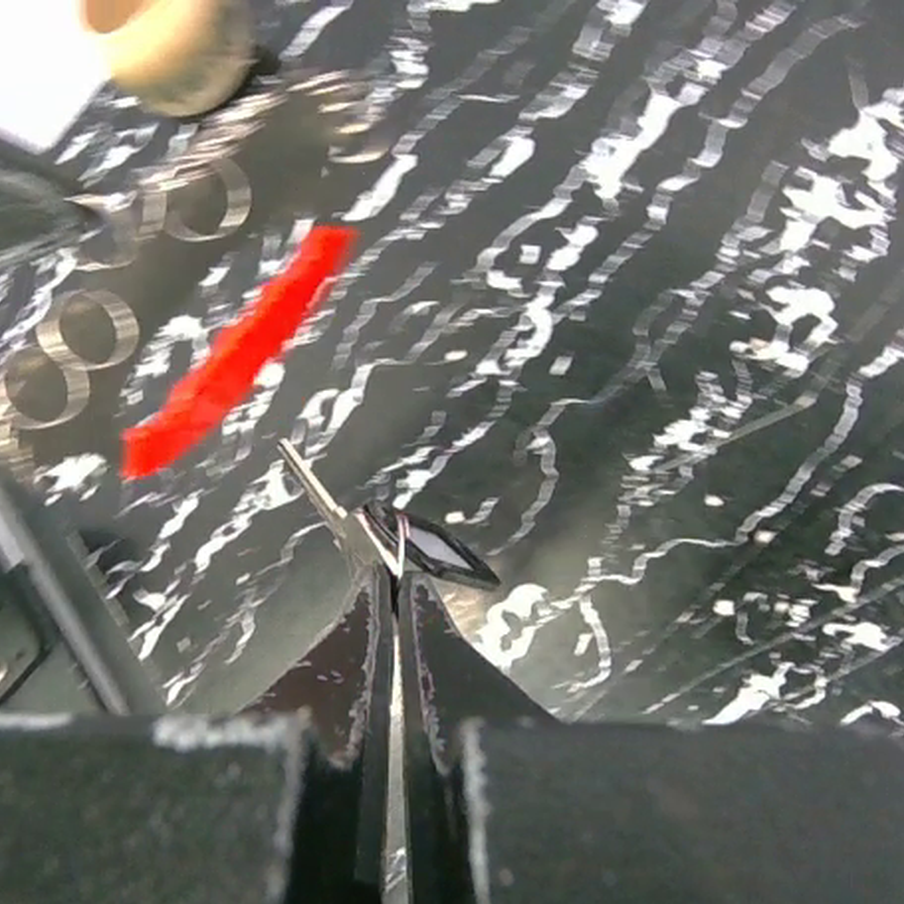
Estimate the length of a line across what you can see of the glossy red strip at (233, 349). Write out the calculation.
True span: about 1.8 cm
Opposite edges: (219, 336), (258, 372)
Span in the image = sqrt((258 - 219)^2 + (372 - 336)^2) = 53 px
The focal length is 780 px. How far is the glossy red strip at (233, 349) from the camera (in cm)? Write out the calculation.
Distance from the camera = focal length * true span / span in the image = 780 * 1.8 / 53 = 26.5 cm
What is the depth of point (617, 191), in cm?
41.0
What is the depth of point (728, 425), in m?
0.361
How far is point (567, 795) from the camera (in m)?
0.037
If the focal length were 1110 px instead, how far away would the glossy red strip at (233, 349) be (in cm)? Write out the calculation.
Distance from the camera = focal length * true span / span in the image = 1110 * 1.8 / 53 = 37.7 cm
